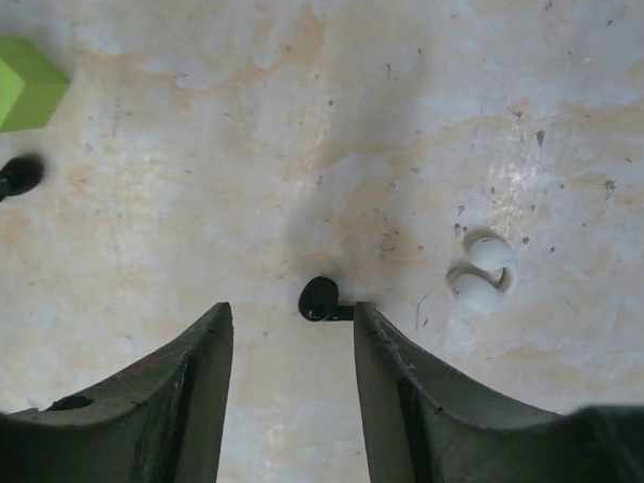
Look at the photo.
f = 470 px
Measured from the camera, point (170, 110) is 181 millimeters away.
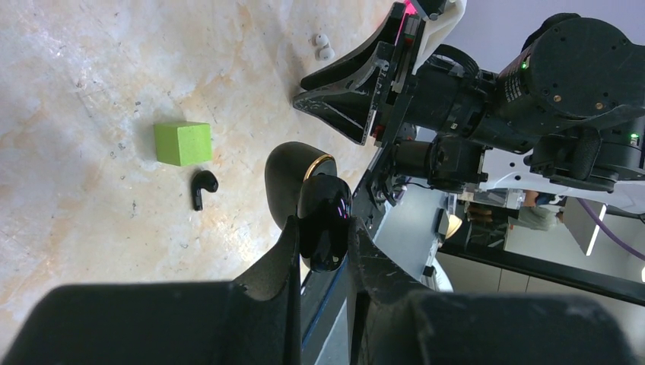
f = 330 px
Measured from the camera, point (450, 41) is 692 millimeters away.
